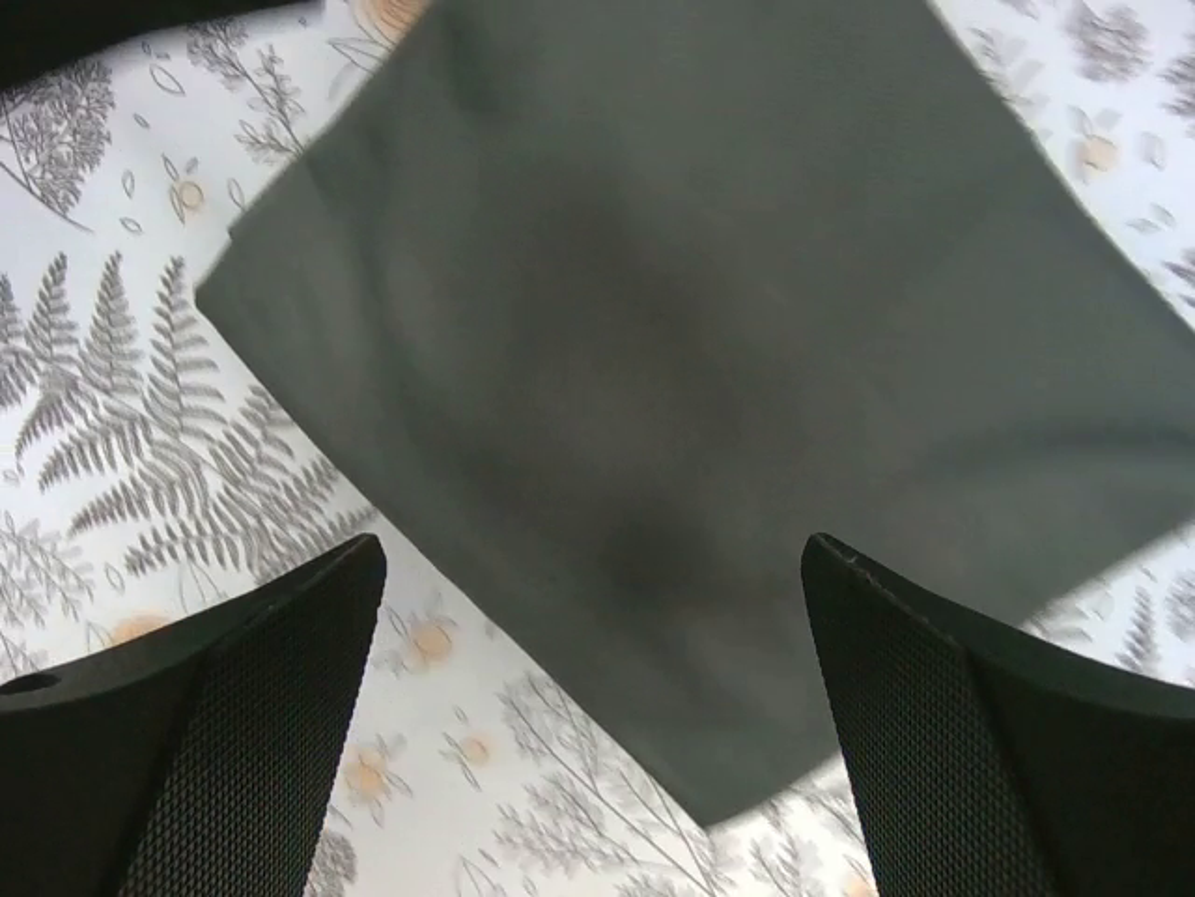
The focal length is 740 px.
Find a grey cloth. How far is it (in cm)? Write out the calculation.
Position in the image: (645, 294)
Edges: (447, 573), (998, 100)
Apparent size = sqrt((998 - 447)^2 + (573 - 100)^2) = 726 px
Real size ≈ 21.1 cm
Depth = focal length * real size / apparent size = 740 * 21.1 / 726 = 21.5 cm
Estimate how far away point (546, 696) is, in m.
0.24
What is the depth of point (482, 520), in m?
0.23
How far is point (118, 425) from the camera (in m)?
0.23
